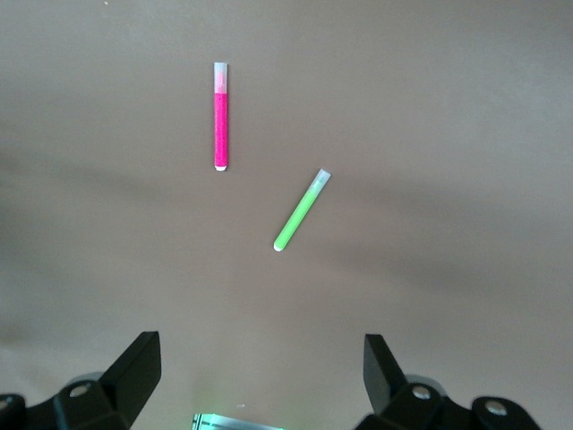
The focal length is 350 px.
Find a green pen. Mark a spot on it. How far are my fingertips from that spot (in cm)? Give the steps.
Where the fingertips would meet: at (265, 342), depth: about 16.4 cm
Green pen: at (323, 176), depth: about 46.3 cm
Ahead = object depth - fingertip depth = 46.3 - 16.4 = 29.9 cm
Right of the fingertips: about 5.7 cm
Down from the fingertips: about -11.2 cm
Total distance = sqrt(ahead^2 + right^2 + down^2) = sqrt(29.9^2 + 5.7^2 + (-11.2)^2) = 32.4 cm
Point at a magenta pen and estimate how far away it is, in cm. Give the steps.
Pixel: (219, 98)
Opposite edges: (221, 63), (221, 170)
Size in pixels = 170 - 63 = 107 px
True size: about 13.2 cm
Distance from the camera = focal length * true size / size in pixels = 350 * 13.2 / 107 = 43.2 cm
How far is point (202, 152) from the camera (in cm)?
46.3
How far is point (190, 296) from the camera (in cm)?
54.1
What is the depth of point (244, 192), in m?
0.480
